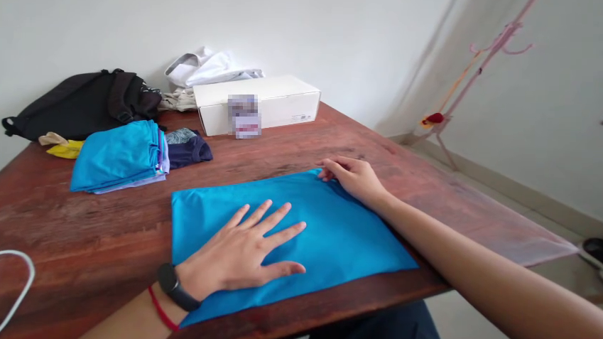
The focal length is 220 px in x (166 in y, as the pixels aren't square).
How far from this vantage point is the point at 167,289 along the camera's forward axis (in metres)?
0.24

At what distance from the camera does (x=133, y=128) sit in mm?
458

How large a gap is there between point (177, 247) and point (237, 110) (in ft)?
1.36

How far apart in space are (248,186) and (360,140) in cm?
34.9

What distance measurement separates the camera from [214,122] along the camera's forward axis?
0.53 metres

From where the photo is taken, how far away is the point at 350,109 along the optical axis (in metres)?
1.41

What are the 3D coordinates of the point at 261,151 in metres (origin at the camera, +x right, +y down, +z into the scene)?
(-0.100, -0.058, 0.546)

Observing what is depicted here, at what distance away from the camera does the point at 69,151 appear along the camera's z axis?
44.2 cm

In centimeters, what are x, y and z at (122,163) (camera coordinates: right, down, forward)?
(-36.5, -0.9, 37.8)

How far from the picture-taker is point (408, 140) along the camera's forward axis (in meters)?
1.78

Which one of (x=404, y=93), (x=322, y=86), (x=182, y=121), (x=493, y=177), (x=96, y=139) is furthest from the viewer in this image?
(x=493, y=177)

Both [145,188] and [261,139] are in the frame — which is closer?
[145,188]

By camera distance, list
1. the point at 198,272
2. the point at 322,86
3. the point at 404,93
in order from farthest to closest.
the point at 404,93
the point at 322,86
the point at 198,272

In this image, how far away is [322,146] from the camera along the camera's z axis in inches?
23.02

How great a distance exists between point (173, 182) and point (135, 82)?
0.56 m

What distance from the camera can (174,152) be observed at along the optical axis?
1.636 feet

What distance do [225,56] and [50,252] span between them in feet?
3.00

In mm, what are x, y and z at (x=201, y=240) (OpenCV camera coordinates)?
(-156, 148, 340)

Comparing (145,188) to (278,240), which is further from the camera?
(145,188)

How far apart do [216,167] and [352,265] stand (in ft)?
1.08

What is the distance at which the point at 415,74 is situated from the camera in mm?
1348

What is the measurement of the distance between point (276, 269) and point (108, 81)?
91.2cm

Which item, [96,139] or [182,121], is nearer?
[96,139]
